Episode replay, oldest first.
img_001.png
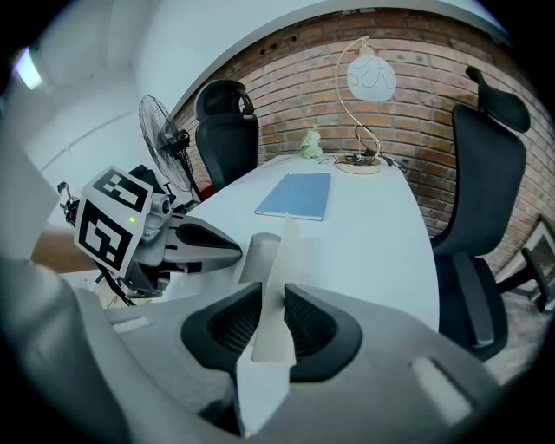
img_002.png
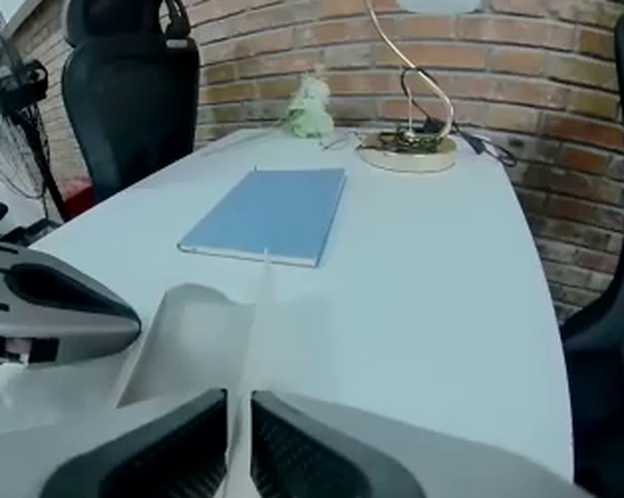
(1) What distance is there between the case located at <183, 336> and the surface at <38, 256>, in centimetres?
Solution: about 12.3 cm
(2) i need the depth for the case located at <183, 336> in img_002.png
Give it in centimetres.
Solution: about 20.9 cm
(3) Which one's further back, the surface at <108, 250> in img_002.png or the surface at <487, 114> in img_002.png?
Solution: the surface at <487, 114> in img_002.png
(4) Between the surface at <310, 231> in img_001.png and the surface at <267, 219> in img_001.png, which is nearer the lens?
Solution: the surface at <310, 231> in img_001.png
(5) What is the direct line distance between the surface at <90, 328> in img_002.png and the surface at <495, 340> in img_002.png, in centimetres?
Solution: about 26.4 cm
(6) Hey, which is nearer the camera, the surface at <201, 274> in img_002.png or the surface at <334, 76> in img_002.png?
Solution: the surface at <201, 274> in img_002.png
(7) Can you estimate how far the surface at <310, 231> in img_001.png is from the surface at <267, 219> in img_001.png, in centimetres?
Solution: about 9.5 cm
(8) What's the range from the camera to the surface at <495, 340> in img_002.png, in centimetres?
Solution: about 20.0 cm
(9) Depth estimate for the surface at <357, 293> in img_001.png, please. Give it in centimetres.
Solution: about 13.1 cm
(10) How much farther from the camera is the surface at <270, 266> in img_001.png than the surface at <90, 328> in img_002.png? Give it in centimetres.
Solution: 4.3 cm
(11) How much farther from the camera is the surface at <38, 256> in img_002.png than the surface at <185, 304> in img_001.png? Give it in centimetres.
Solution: 9.6 cm
